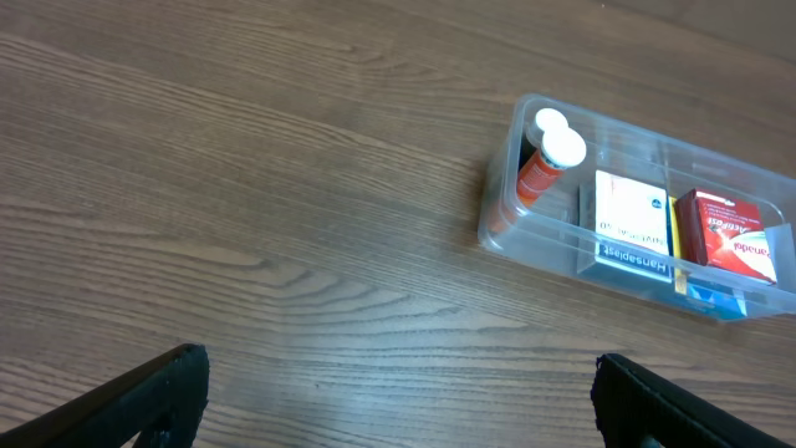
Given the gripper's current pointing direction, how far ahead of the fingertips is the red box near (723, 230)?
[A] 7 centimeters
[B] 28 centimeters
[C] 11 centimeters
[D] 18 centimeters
B
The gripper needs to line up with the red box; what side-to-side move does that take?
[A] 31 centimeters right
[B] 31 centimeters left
A
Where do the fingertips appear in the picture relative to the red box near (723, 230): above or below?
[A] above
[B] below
B
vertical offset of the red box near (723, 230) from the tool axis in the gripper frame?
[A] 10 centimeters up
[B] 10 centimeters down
B
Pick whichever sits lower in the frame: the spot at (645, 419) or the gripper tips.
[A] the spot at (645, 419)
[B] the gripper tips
A
